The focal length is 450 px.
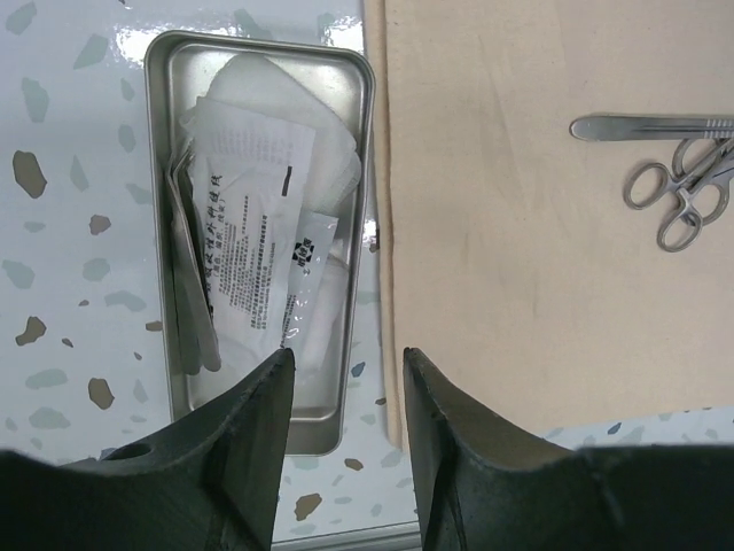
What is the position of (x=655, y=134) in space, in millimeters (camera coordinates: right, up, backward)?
(144, 74, -227)

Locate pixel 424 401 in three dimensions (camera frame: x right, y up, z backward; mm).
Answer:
(11, -26, -97)

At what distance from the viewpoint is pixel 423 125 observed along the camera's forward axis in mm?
209

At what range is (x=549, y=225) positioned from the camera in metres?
0.238

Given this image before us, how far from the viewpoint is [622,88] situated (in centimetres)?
21.6

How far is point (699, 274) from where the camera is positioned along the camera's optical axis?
265mm

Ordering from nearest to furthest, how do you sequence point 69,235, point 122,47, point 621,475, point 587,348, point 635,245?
1. point 621,475
2. point 122,47
3. point 69,235
4. point 635,245
5. point 587,348

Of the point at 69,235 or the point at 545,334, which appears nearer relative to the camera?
the point at 69,235

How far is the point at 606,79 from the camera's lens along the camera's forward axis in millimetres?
213

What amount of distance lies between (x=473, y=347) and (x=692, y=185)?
0.487ft

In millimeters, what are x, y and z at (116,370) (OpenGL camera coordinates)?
(-140, -49, -240)

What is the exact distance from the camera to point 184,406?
0.249 metres

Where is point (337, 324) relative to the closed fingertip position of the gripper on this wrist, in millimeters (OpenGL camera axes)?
(-12, 0, -97)

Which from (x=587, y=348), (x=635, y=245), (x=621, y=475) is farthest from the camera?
(x=587, y=348)

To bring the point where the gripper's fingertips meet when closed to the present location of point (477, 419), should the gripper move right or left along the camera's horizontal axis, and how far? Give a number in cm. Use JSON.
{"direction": "right", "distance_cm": 2.8}

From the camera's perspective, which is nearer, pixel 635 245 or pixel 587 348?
pixel 635 245

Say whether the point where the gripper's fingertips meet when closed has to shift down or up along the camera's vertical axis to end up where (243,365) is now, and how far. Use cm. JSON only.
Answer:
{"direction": "down", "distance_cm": 2.0}

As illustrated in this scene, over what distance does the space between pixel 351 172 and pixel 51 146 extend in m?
0.133

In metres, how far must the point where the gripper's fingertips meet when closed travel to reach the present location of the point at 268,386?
0.045

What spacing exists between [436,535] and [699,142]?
0.250m

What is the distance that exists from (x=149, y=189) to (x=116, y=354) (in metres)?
0.092

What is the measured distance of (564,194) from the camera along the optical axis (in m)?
0.233

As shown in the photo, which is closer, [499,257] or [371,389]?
[499,257]

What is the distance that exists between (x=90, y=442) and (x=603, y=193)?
1.045 ft

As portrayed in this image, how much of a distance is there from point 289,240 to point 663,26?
7.90 inches

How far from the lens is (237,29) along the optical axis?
0.188 m

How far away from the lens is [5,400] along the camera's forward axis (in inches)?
9.35
